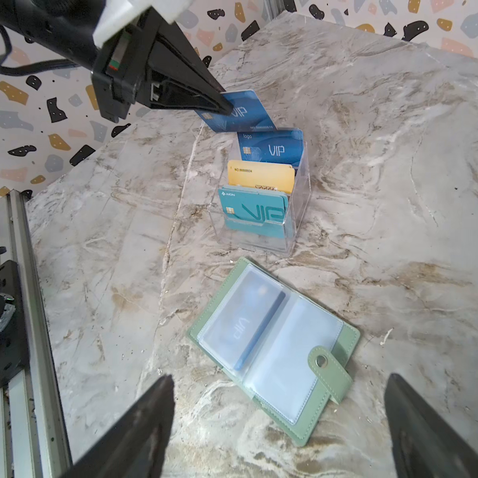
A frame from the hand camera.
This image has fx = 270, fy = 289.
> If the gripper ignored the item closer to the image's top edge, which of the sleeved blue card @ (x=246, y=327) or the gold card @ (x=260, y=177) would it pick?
the sleeved blue card
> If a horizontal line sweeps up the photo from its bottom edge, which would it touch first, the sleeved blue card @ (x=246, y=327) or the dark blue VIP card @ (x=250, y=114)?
the sleeved blue card
